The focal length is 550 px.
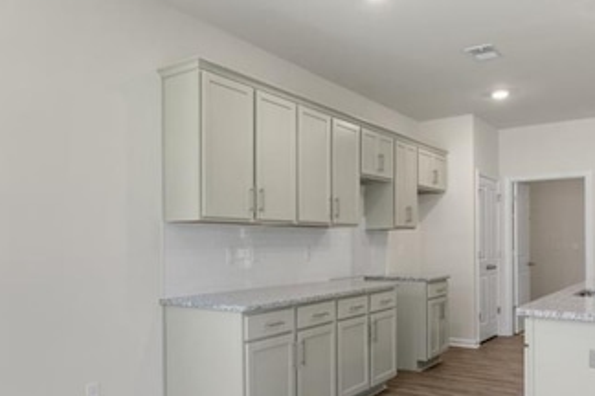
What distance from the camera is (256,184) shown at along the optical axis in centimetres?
372

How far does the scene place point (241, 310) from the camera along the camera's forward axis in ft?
9.98

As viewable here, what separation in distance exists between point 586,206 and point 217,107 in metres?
5.85

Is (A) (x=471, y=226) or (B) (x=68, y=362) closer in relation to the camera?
(B) (x=68, y=362)

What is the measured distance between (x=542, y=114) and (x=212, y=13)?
16.1 ft

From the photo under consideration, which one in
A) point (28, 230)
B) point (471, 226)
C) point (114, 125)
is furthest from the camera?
point (471, 226)

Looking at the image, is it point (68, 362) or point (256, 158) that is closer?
point (68, 362)

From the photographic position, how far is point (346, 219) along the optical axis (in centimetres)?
481

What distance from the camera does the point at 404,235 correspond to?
6983 mm

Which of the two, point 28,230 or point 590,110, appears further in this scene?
point 590,110

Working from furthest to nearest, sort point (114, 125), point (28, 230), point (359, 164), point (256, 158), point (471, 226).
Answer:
point (471, 226)
point (359, 164)
point (256, 158)
point (114, 125)
point (28, 230)

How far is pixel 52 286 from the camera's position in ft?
8.70

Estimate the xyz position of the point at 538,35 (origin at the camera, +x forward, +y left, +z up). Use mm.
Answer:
(4531, -1684, 1149)

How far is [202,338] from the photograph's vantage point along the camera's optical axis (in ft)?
10.5

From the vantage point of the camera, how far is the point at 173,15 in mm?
3609

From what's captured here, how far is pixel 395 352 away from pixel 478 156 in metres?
3.13

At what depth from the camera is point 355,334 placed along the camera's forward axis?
4213mm

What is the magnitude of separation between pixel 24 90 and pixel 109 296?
119 cm

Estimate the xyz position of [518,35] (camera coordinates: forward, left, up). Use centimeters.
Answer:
(450, -154, 115)

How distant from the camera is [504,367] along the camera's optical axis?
5753 millimetres

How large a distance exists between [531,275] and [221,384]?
7733mm

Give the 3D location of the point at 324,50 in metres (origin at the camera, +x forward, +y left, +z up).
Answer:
(4.55, -0.17, 1.14)

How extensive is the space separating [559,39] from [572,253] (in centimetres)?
578
